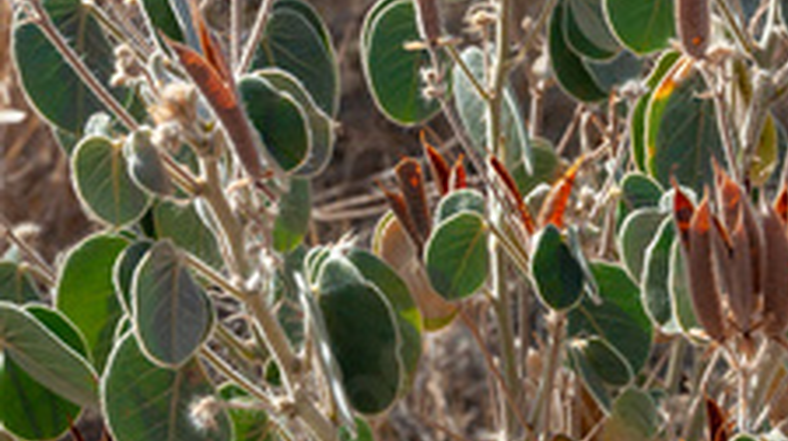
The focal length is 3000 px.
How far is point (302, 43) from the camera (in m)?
0.75
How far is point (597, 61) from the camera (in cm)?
76.7
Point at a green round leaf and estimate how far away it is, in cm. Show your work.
Position in the image: (358, 334)
Endpoints: (334, 257), (379, 411)
Size in pixels = sqrt((379 - 334)^2 + (411 - 257)^2) = 160 px
Actual size: about 3.7 cm
Depth = focal length * actual size / size in pixels = 3000 * 3.7 / 160 = 69.4 cm
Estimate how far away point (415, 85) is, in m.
0.78
